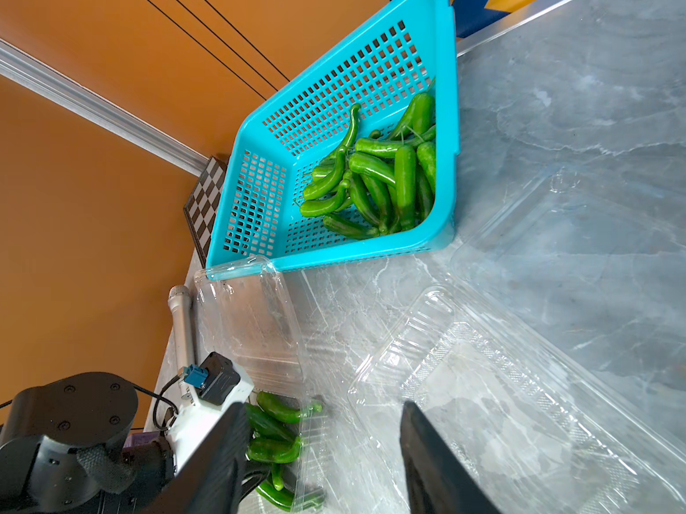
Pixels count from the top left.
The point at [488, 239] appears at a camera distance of 28.7 centimetres.
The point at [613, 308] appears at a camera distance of 22.2 centimetres.
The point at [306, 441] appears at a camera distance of 34.9 centimetres.
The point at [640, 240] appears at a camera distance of 22.3 centimetres.
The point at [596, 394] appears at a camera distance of 21.5 centimetres.
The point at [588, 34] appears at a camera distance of 28.3 centimetres.
